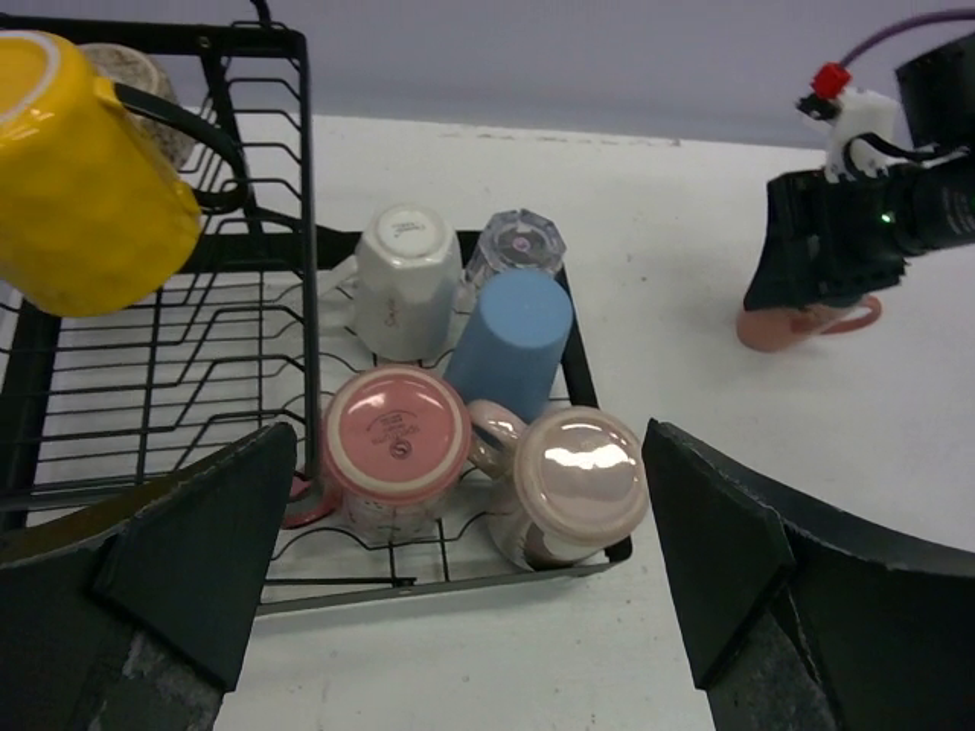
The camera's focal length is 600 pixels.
**Question:** Would the yellow mug seen at (84, 175) need a longer hook than the white mug seen at (409, 274) to pull it in to the camera? Answer in JSON.
**Answer:** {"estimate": "no"}

**Question:** If both were the same real size, which would look bigger in the photo: the blue cup seen at (512, 343) or the yellow mug seen at (84, 175)? Answer in JSON.
**Answer:** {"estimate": "the yellow mug"}

**Question:** If someone viewed this photo upside down, would the pink cup seen at (396, 442) look lower than the white mug seen at (409, 274) to them? Answer in JSON.
**Answer:** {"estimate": "no"}

**Question:** If the image is turned a quarter turn clockwise, does the blue cup seen at (512, 343) end up higher or lower than the yellow mug seen at (84, 175)? Answer in JSON.
**Answer:** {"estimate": "lower"}

**Question:** If a robot wrongly reported which side of the pale beige cup seen at (576, 480) the yellow mug seen at (84, 175) is on, what did it report, left or right? Answer in JSON.
**Answer:** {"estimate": "right"}

**Question:** In the camera image, which way does the gripper travel when it goes straight from the pink cup seen at (396, 442) over to the pale beige cup seen at (576, 480): right or left? Answer in JSON.
**Answer:** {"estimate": "right"}

